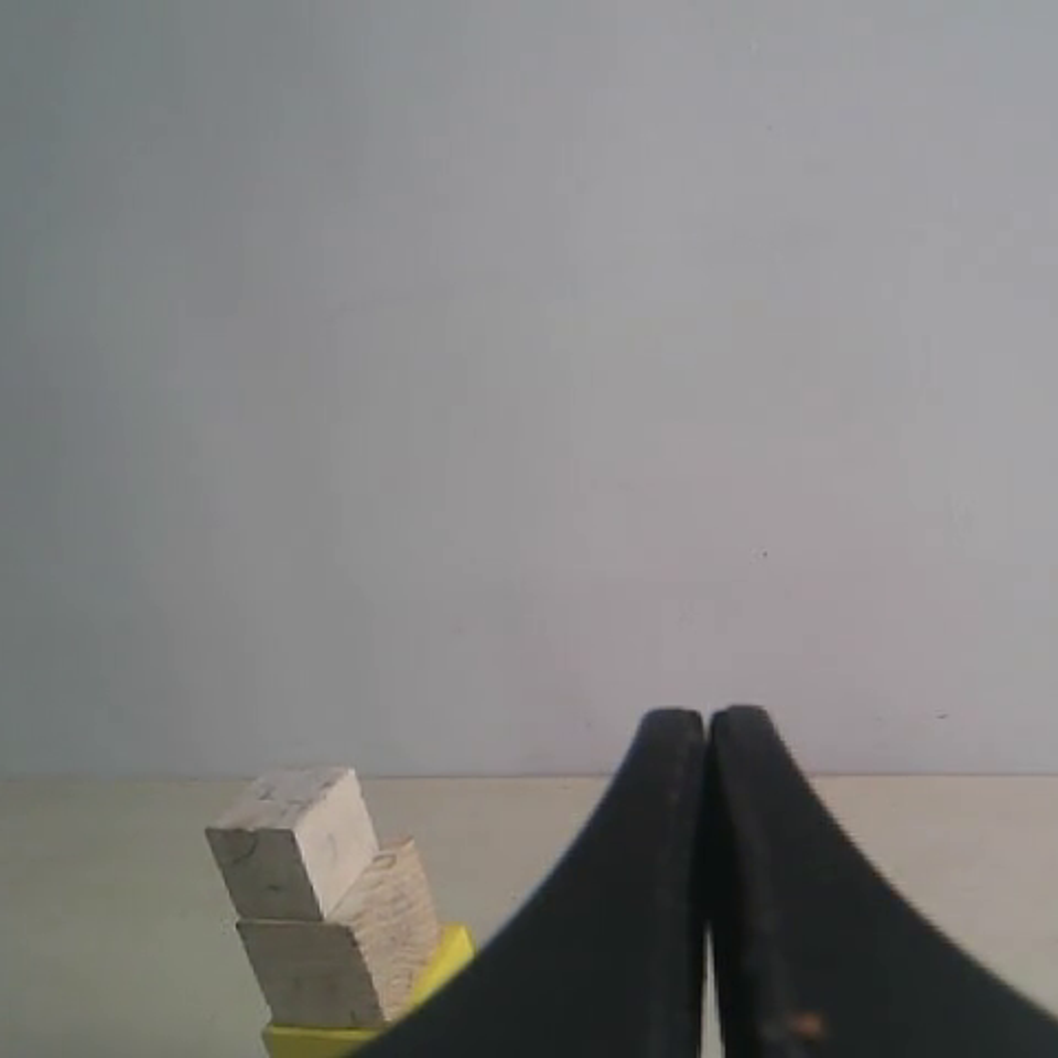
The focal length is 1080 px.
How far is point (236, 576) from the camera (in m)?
0.809
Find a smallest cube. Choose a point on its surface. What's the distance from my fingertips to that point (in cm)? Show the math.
Where the fingertips would meet: at (706, 792), depth ~ 12.0 cm
Smallest cube: at (296, 838), depth ~ 37.9 cm
Forward = object depth - fingertip depth = 37.9 - 12.0 = 25.9 cm
Right of the fingertips ~ -13.9 cm
Down from the fingertips ~ 8.8 cm
Straight-line distance = sqrt(forward**2 + right**2 + down**2) = sqrt(25.9**2 + (-13.9)**2 + 8.8**2) = 30.7 cm
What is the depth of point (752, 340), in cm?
62.3
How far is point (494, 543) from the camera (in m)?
0.731
